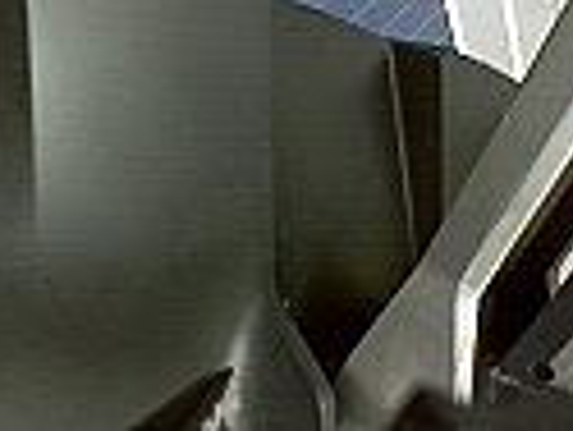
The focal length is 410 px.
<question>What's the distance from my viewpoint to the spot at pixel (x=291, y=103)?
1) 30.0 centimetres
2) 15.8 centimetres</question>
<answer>1) 30.0 centimetres</answer>
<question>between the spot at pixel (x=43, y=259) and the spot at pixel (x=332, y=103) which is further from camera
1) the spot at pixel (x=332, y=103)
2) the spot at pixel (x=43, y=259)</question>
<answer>1) the spot at pixel (x=332, y=103)</answer>
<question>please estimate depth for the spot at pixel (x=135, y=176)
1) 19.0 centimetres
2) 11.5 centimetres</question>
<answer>1) 19.0 centimetres</answer>
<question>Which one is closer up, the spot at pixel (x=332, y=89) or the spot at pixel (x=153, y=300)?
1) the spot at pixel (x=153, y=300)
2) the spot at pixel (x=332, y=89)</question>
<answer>1) the spot at pixel (x=153, y=300)</answer>
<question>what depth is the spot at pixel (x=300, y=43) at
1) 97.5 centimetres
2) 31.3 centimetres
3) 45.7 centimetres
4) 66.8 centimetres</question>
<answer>2) 31.3 centimetres</answer>
